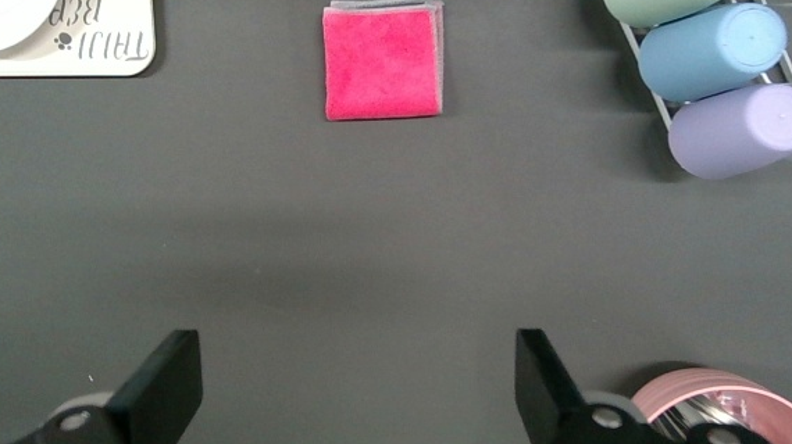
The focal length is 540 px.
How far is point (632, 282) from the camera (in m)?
0.59
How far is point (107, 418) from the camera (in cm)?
11.2
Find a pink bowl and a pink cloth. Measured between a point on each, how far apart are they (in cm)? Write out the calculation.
Pink bowl: pixel (776, 419), depth ≈ 53.8 cm
Pink cloth: pixel (384, 45), depth ≈ 54.5 cm
Offset in the image plane ≈ 54.8 cm
Depth offset = 54.5 - 53.8 = 0.7 cm
Total distance = √(offset in the image plane² + depth offset²) = √(54.8² + 0.7²) = 54.8 cm
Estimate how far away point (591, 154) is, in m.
0.57
